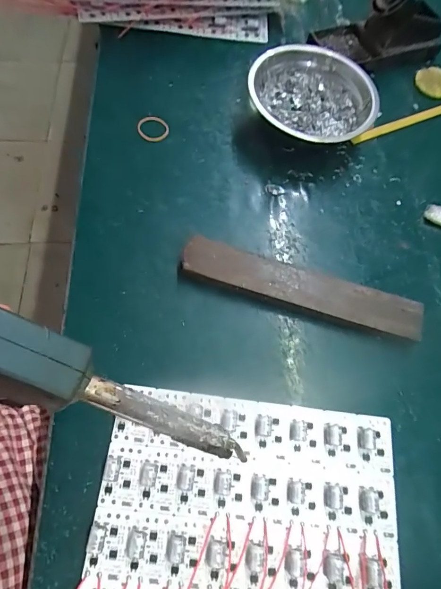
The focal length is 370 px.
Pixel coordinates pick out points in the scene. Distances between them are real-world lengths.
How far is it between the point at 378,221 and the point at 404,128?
5.22 inches

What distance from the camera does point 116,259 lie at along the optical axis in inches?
12.46

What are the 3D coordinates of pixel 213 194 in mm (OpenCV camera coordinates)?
(-6, -94, 347)

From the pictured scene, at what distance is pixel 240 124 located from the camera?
1.249 ft

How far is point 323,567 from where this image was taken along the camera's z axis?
0.795 feet

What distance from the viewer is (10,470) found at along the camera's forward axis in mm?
304

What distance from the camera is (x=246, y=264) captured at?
305mm

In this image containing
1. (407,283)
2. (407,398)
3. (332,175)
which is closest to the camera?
(407,398)

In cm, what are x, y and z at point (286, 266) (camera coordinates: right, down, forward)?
(5.4, -2.3, 30.6)

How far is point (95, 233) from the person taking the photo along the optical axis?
323mm

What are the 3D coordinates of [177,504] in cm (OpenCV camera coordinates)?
(-2.9, 14.0, 24.9)

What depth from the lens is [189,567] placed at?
0.237 meters

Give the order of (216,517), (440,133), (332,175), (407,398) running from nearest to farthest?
1. (216,517)
2. (407,398)
3. (332,175)
4. (440,133)

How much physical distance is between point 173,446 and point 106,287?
135mm

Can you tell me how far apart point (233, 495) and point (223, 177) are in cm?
26.9

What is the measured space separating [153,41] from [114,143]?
15.9 centimetres

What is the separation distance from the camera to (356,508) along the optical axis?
0.845 ft

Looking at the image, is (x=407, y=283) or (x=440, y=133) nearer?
(x=407, y=283)

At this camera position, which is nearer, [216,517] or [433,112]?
[216,517]

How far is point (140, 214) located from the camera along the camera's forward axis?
0.334 metres

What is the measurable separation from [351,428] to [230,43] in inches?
16.79

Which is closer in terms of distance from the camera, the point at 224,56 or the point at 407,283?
the point at 407,283

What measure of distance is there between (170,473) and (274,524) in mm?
78
